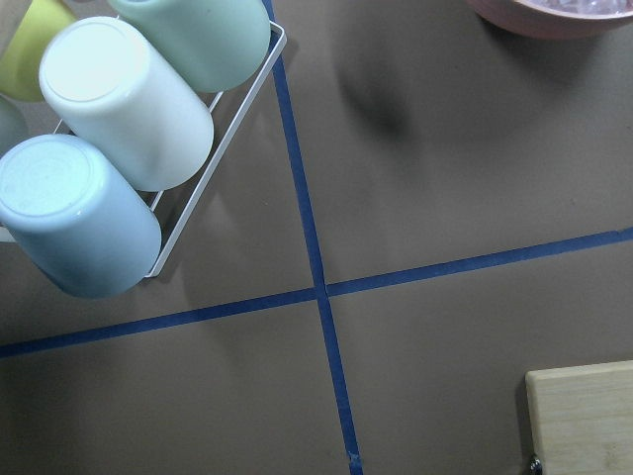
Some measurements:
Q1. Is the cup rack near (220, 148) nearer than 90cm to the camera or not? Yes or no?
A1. Yes.

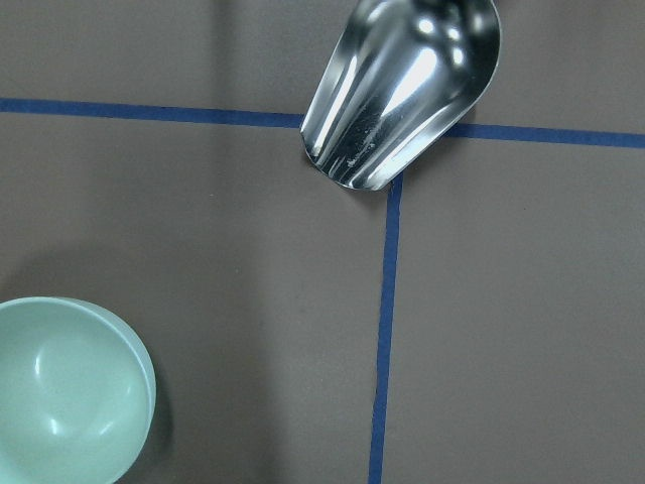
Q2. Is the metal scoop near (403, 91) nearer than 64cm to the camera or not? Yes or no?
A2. Yes.

